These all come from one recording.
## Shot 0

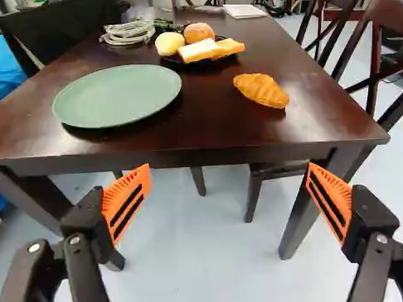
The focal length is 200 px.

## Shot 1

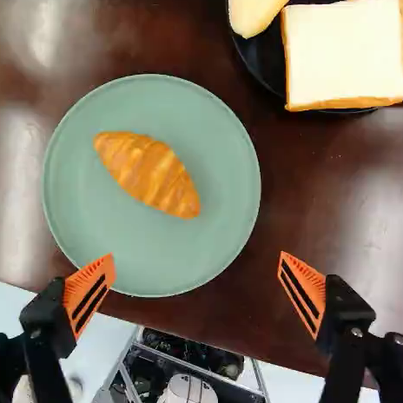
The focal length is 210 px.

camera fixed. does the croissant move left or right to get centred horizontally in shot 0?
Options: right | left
left
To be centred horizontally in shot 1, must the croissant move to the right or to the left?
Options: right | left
right
